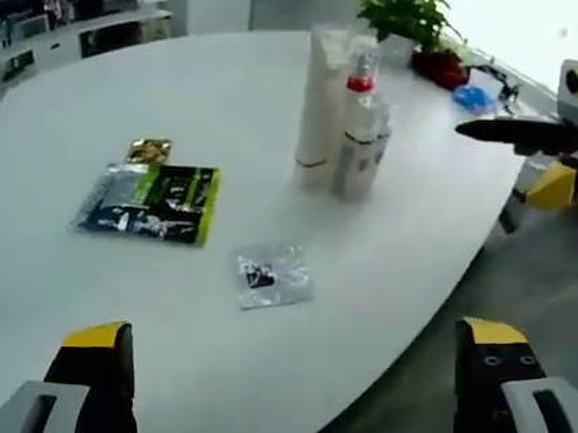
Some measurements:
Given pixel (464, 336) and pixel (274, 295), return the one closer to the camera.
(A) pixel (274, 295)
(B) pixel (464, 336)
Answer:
(B)
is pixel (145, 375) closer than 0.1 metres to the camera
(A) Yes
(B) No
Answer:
(B)
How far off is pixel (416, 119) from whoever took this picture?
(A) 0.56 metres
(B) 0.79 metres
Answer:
(A)
